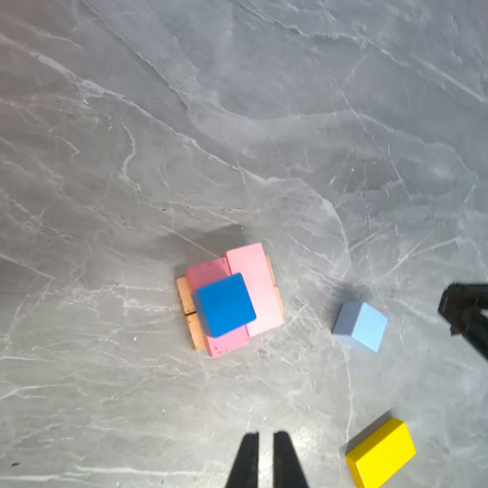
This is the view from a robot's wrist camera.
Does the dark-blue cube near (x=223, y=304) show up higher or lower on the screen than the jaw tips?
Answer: The dark-blue cube near (x=223, y=304) is higher in the photo.
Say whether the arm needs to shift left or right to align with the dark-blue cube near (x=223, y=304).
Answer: Pretty sure it's left.
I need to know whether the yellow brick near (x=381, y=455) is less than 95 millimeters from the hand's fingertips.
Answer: no
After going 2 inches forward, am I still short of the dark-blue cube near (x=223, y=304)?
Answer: yes
